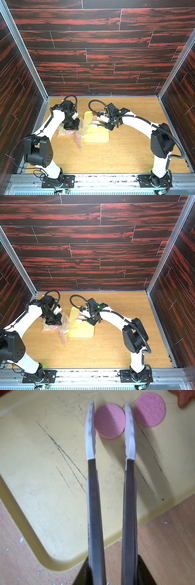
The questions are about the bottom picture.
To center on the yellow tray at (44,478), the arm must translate left.
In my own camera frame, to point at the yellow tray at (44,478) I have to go up.
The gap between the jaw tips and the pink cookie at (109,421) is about 15 centimetres.
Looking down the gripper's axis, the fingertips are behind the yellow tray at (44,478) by 10 centimetres.
